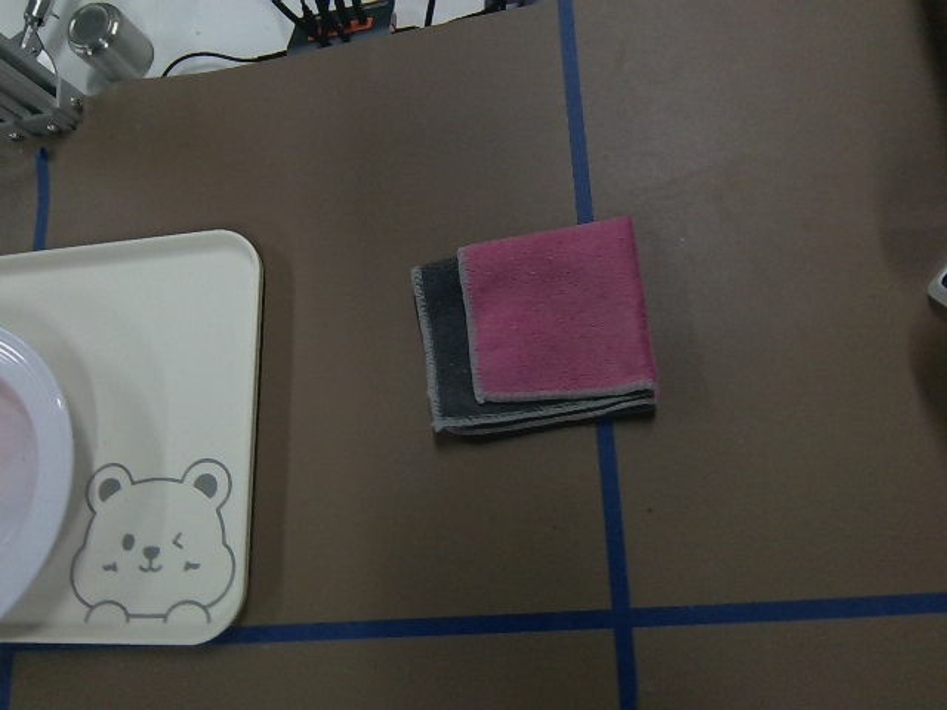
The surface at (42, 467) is 19 millimeters above the table.
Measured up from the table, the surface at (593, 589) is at 0 millimeters.
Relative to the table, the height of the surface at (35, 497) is 18 millimeters.
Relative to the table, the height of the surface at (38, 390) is 19 millimeters.
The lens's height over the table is 410 millimeters.
